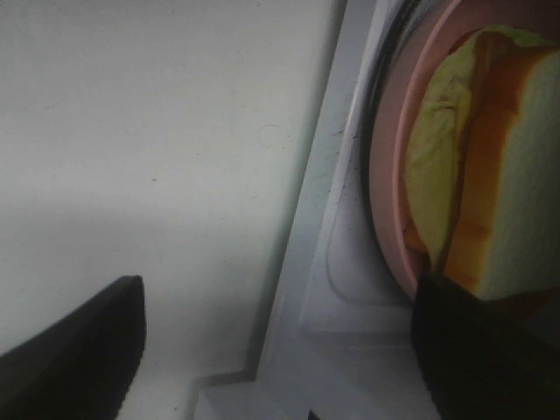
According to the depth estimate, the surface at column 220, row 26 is 24 centimeters from the camera.
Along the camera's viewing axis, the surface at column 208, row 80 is 24 centimeters out.
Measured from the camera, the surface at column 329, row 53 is 27 centimeters away.
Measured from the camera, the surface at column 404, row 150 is 23 centimeters away.
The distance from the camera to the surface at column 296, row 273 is 22 centimeters.
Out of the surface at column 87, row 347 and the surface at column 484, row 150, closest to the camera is the surface at column 87, row 347.
